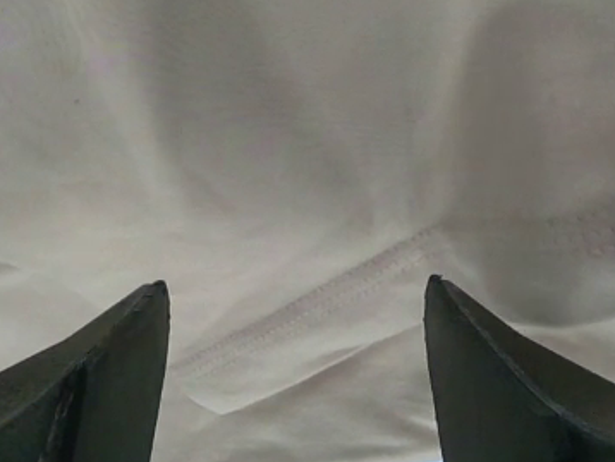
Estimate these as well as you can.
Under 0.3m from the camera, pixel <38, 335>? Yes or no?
yes
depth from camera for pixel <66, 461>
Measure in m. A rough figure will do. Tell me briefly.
I'd say 0.09m.
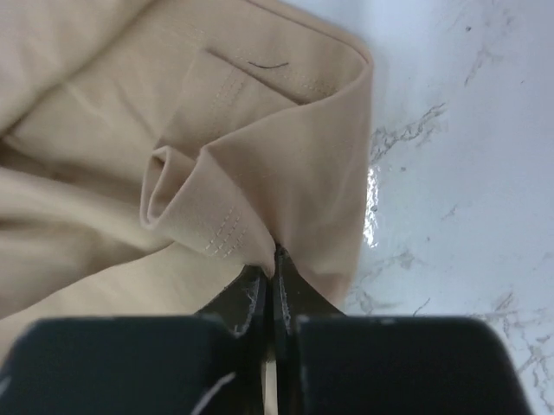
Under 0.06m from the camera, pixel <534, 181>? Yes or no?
no
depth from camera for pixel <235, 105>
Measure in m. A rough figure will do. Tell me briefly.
I'd say 0.14m.
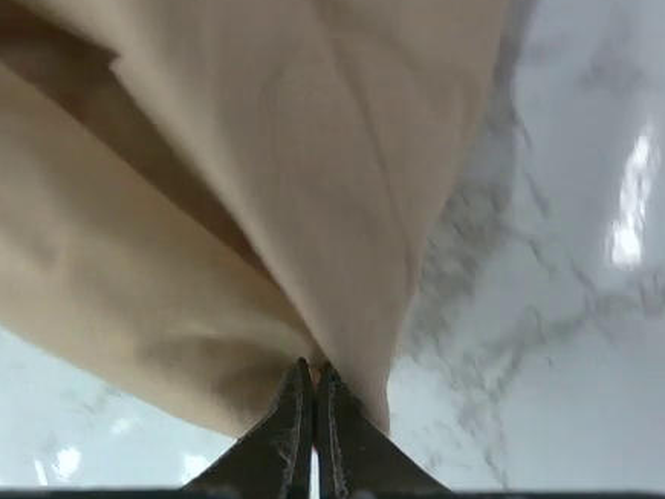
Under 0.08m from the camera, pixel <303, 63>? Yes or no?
no
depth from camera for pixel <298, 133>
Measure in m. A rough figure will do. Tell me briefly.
I'd say 0.13m.
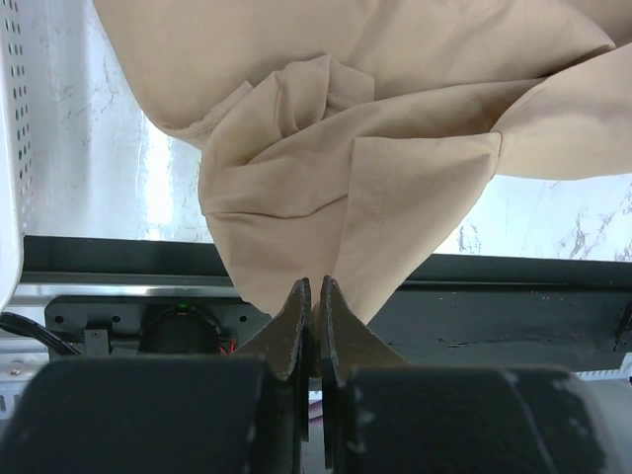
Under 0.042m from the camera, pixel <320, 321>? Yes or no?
no
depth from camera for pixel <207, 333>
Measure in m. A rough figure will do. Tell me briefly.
I'd say 0.30m.
